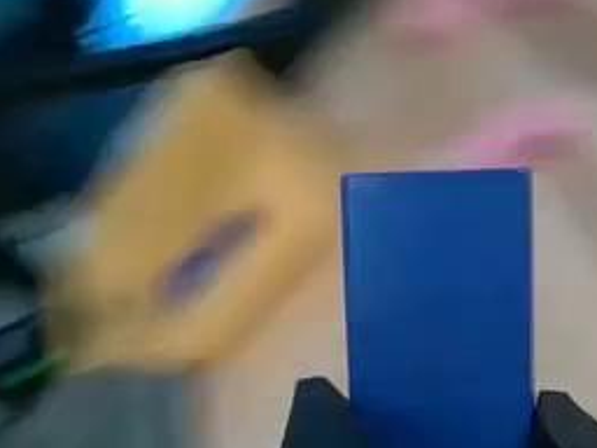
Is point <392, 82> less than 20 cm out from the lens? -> no
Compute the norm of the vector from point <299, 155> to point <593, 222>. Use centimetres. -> 22.8 cm
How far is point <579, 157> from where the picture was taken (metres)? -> 0.365 m
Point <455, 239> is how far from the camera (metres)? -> 0.097 m
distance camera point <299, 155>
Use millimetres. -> 522 mm
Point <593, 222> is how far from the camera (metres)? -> 0.345 m
